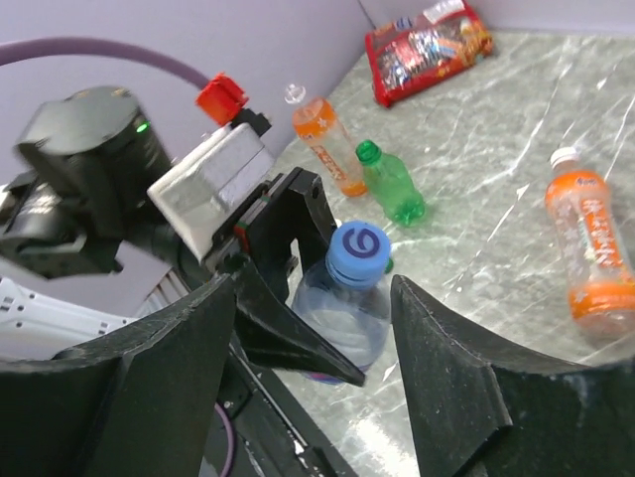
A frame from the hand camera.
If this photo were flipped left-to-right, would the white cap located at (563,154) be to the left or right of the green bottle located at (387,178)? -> left
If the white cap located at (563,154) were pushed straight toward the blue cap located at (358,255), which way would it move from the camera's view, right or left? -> left
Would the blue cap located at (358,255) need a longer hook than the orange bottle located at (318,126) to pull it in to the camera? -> no
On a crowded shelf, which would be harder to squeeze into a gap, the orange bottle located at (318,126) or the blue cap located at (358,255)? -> the orange bottle
